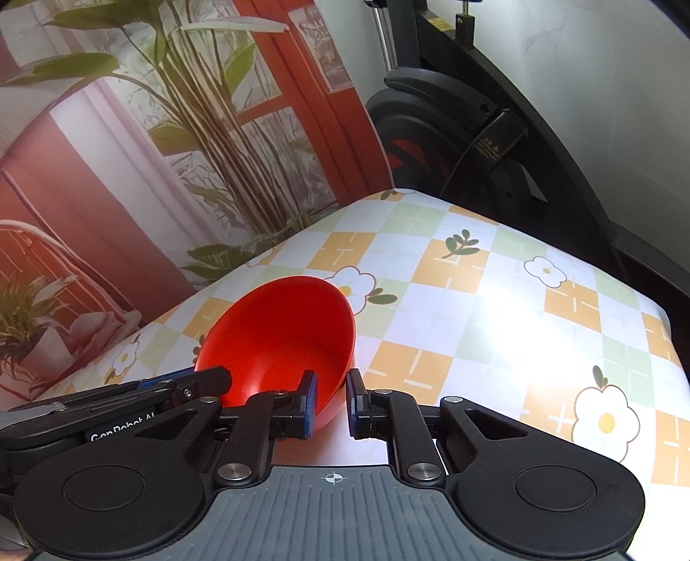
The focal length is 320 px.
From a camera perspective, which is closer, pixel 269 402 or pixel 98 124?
pixel 269 402

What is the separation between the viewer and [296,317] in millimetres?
209

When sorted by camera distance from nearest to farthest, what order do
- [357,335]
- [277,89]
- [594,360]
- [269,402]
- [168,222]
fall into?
[269,402] → [594,360] → [357,335] → [277,89] → [168,222]

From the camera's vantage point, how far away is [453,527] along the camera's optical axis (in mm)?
41

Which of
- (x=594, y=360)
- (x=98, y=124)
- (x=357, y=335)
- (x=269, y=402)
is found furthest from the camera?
(x=98, y=124)

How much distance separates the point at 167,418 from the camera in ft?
0.258

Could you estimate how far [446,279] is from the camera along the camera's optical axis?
10.09 inches

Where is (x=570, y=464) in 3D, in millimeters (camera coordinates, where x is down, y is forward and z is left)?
(35, 48, -52)

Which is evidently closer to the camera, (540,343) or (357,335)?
(540,343)

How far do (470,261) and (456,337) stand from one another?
0.079 metres

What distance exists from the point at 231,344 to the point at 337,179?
395mm

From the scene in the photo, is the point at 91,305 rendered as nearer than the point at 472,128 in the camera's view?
No

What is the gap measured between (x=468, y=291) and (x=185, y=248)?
0.434m

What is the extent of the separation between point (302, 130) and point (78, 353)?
0.568m

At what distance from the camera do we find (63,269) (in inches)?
15.29

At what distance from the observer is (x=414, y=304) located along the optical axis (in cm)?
25.4

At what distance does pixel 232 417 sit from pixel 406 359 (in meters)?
0.164

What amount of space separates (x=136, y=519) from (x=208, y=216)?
1.628 ft

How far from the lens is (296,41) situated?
0.353 m

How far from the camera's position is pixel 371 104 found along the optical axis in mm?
570

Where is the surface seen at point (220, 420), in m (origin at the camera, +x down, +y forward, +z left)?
(0.035, 0.086, 0.032)

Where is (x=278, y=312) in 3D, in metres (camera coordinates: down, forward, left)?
(0.007, 0.211, 0.034)

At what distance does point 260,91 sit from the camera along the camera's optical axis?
383 mm
